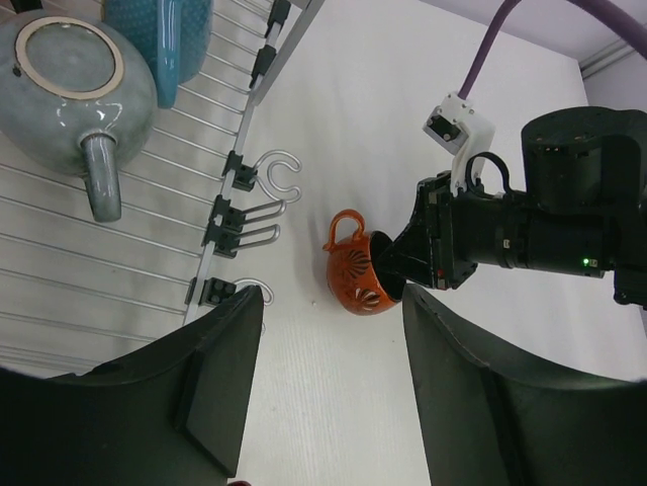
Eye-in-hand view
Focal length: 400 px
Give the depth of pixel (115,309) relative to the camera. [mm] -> 325
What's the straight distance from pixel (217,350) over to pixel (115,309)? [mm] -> 277
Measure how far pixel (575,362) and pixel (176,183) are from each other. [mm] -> 604
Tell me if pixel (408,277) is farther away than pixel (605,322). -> No.
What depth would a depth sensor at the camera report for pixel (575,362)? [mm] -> 585
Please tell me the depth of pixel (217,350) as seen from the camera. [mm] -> 94
